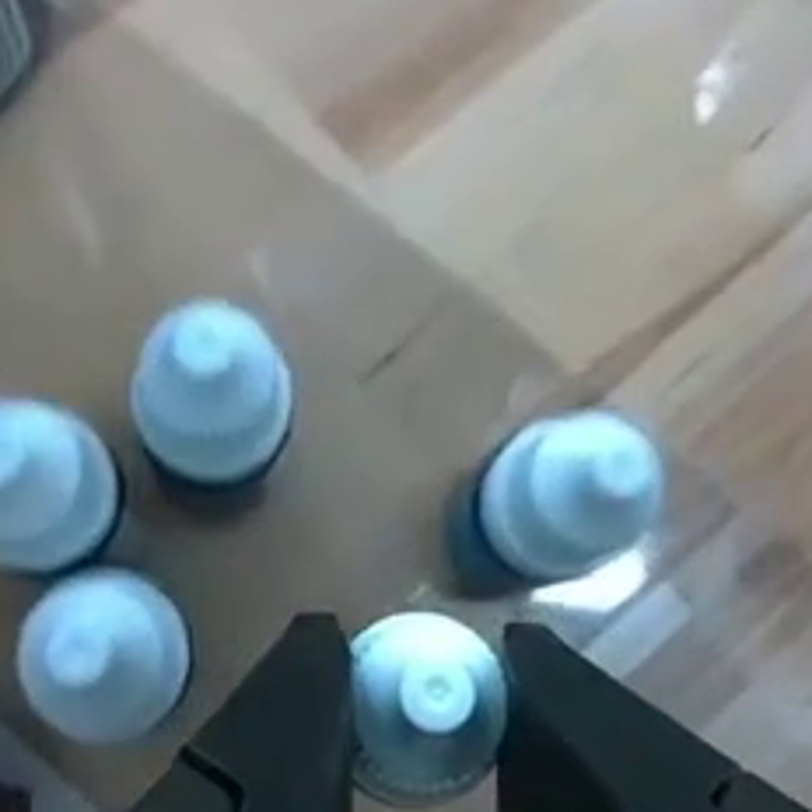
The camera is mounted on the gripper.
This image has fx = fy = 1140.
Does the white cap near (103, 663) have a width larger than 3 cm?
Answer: no
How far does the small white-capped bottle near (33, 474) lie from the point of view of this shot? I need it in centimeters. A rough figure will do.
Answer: 11 cm
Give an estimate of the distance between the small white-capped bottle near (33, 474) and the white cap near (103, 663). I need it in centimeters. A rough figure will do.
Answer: 2 cm
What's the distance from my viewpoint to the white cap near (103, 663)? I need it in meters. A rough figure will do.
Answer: 0.11 m
